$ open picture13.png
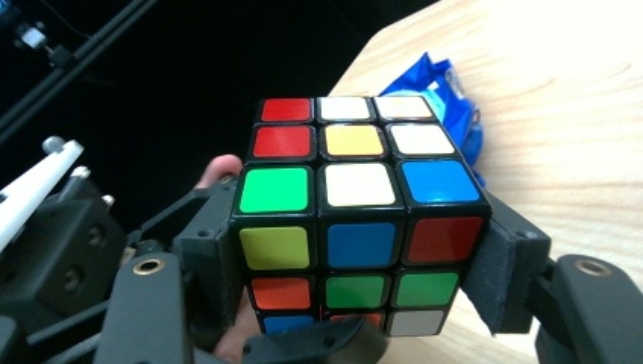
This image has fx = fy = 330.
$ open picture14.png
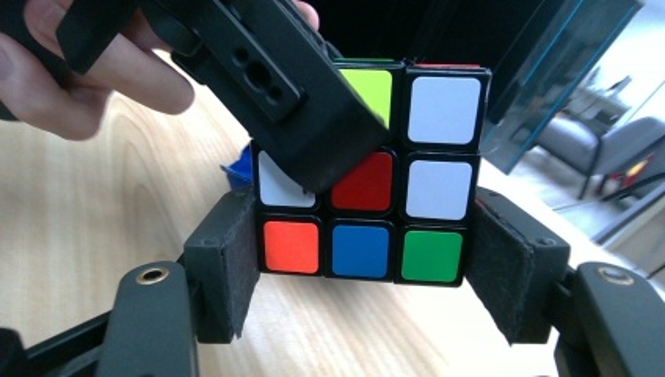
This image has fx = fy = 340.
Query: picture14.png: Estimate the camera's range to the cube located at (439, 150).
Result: 8.2 centimeters.
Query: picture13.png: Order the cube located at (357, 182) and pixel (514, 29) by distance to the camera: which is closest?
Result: The cube located at (357, 182).
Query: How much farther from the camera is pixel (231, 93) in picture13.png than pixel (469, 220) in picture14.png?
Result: 103.5 centimeters.
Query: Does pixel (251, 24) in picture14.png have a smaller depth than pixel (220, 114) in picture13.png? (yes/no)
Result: Yes.
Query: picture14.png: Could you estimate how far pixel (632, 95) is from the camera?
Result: 343.6 centimeters.
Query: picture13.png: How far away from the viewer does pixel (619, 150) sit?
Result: 17.9 centimeters.
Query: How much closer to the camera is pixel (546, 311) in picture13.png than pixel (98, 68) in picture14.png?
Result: 5.0 centimeters.
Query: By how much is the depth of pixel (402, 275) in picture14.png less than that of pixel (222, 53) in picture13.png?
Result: 100.9 centimeters.
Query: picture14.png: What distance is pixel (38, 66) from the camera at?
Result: 11.1 centimeters.
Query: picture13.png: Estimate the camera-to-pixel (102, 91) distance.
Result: 93.5 centimeters.
